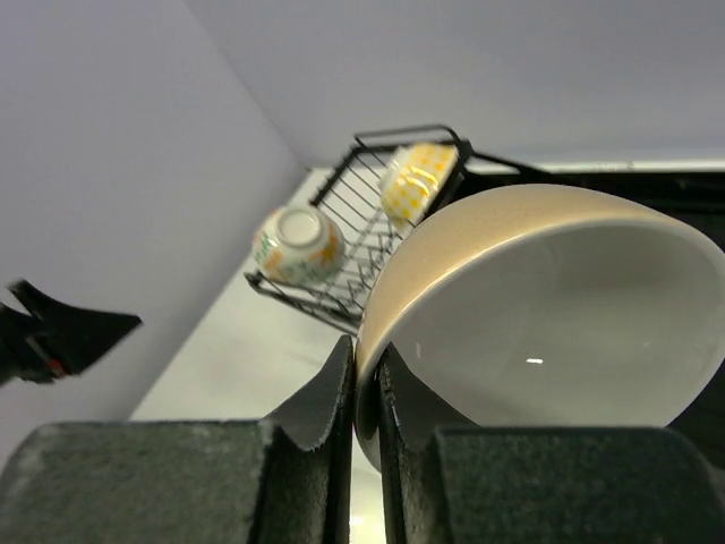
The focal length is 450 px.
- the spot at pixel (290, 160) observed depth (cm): 104.8
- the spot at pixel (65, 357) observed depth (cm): 41.2
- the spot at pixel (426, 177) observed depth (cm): 48.0
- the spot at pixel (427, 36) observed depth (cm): 63.4
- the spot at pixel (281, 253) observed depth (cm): 53.2
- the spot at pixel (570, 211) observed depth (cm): 10.4
